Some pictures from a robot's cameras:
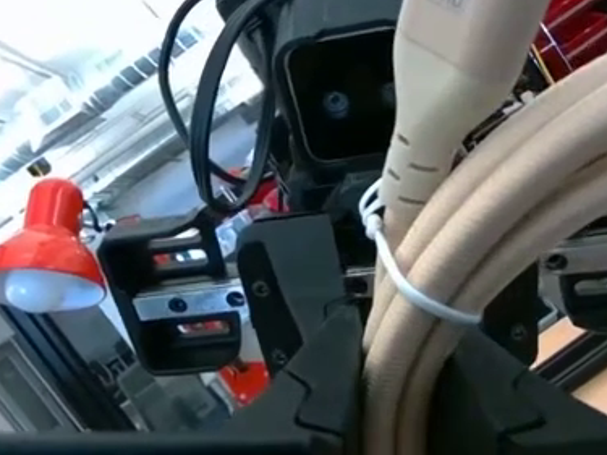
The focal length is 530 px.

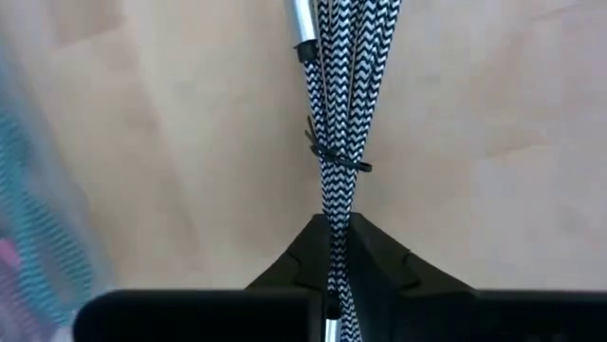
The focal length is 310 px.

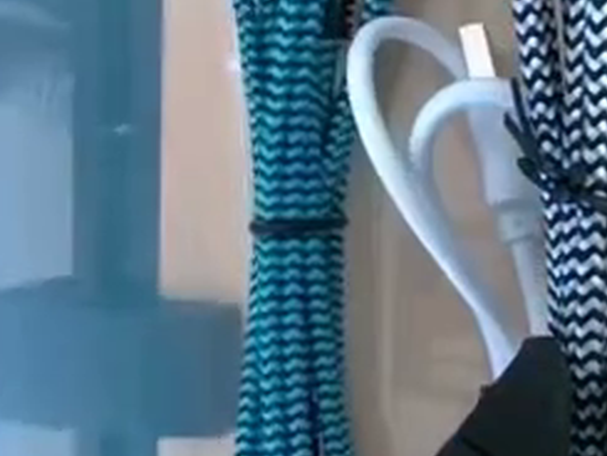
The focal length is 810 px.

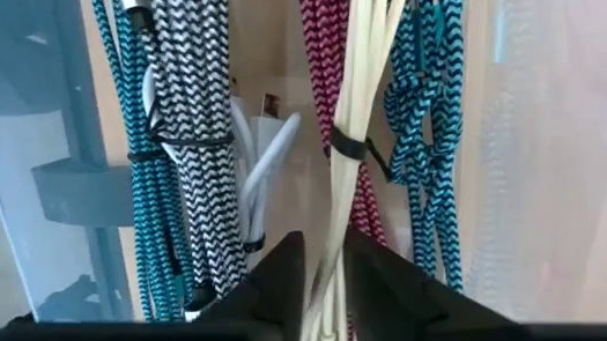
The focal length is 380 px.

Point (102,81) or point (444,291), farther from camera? point (102,81)
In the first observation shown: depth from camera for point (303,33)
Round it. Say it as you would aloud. fifteen centimetres
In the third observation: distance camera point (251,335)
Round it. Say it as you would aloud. fourteen centimetres
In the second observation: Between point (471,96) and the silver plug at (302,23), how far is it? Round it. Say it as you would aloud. seven centimetres
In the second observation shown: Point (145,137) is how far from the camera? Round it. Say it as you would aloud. thirteen centimetres
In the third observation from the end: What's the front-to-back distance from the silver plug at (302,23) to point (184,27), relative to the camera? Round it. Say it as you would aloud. two centimetres
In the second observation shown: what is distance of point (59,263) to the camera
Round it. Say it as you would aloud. thirteen centimetres
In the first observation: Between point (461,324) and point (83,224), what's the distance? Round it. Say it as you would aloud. fifty-eight centimetres
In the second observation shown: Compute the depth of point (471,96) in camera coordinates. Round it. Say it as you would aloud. twelve centimetres
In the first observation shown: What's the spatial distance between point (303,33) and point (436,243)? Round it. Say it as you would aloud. ten centimetres
